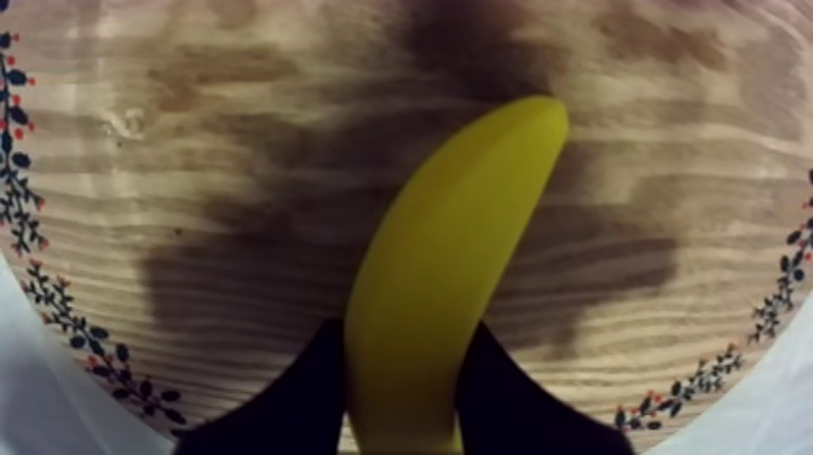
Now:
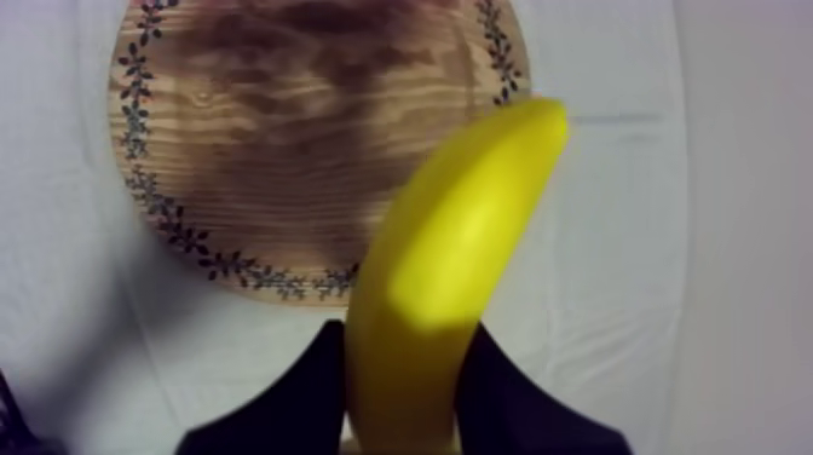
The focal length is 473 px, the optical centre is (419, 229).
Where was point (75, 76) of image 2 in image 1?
out of view
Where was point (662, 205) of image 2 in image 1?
out of view
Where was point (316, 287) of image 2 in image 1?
out of view
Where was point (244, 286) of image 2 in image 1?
out of view
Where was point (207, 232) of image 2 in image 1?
[177, 393]
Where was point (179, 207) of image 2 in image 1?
[120, 346]
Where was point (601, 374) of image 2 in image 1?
out of view
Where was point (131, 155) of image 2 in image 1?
[19, 243]
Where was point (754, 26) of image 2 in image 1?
out of view
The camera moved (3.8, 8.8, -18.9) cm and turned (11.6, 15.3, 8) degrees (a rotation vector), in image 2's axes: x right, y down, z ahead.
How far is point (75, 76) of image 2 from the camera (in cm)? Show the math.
Match in image 1: out of view, so can't triangulate
Estimated depth ~ 23.6 cm
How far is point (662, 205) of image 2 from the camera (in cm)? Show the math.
Match in image 1: out of view, so can't triangulate
Estimated depth ~ 43.5 cm
